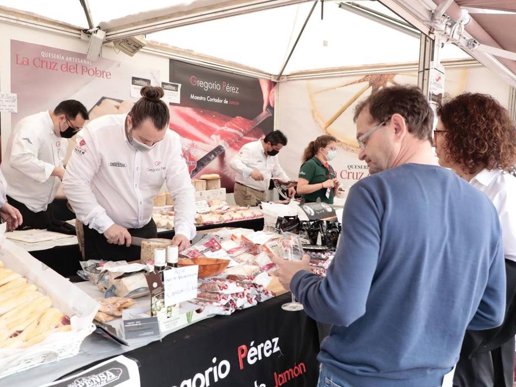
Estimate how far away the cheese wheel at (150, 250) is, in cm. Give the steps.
Endpoints: (140, 244), (171, 244)
Actual span ≈ 14.9 cm
Apparent span = 171 − 140 = 31 px
Focal length ≈ 420 px
Distance = focal length × actual span / apparent span = 420 × 14.9 / 31 = 201.9 cm
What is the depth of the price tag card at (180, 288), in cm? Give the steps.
Endpoints: (180, 266), (180, 303)
Actual span ≈ 12.4 cm
Apparent span = 303 − 266 = 37 px
Distance = focal length × actual span / apparent span = 420 × 12.4 / 37 = 140.8 cm
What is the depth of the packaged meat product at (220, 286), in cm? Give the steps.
Endpoints: (199, 283), (243, 288)
Actual span ≈ 18.6 cm
Apparent span = √((243 − 199)² + (288 − 283)²) = 44 px
Distance = focal length × actual span / apparent span = 420 × 18.6 / 44 = 177.5 cm
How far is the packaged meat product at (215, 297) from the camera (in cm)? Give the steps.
Endpoints: (197, 296), (230, 298)
Actual span ≈ 13.2 cm
Apparent span = √((230 − 197)² + (298 − 296)²) = 33 px
Distance = focal length × actual span / apparent span = 420 × 13.2 / 33 = 168.0 cm
